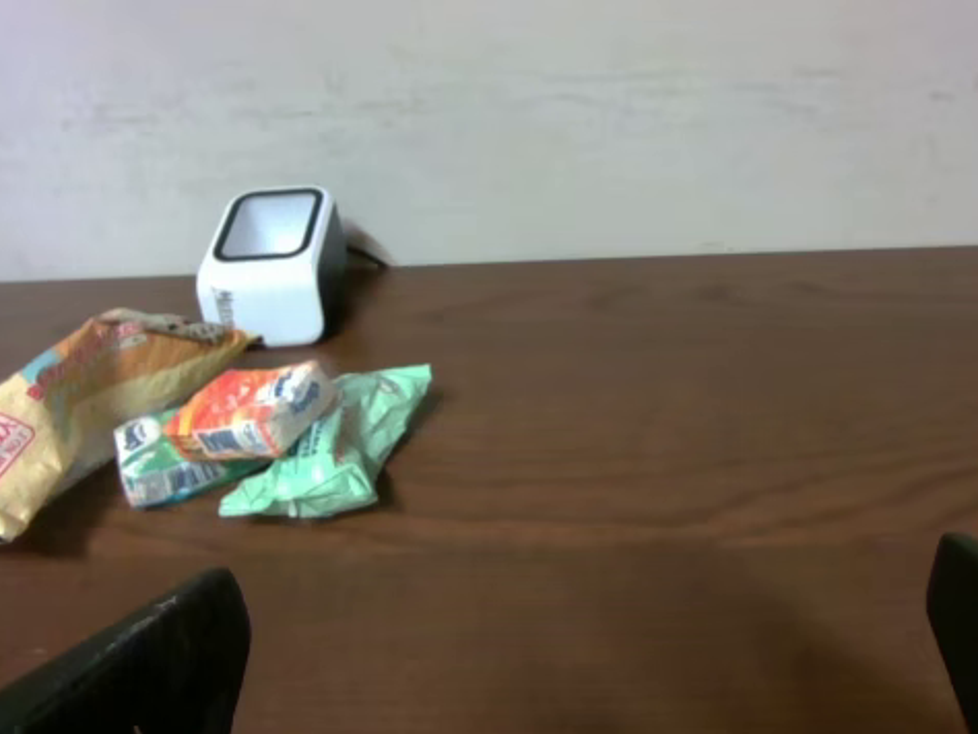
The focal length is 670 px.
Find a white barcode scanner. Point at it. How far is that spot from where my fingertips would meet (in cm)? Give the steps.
Where the fingertips would meet: at (568, 614), depth ≈ 9.5 cm
White barcode scanner: at (271, 285), depth ≈ 46.9 cm
Forward = object depth - fingertip depth = 46.9 - 9.5 = 37.4 cm
Right of the fingertips ≈ -20.9 cm
Down from the fingertips ≈ -9.3 cm
Distance = √(forward² + right² + down²) = √(37.4² + (-20.9)² + (-9.3)²) = 43.8 cm
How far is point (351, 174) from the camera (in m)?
0.573
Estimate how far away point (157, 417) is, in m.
0.369
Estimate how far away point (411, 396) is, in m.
0.388
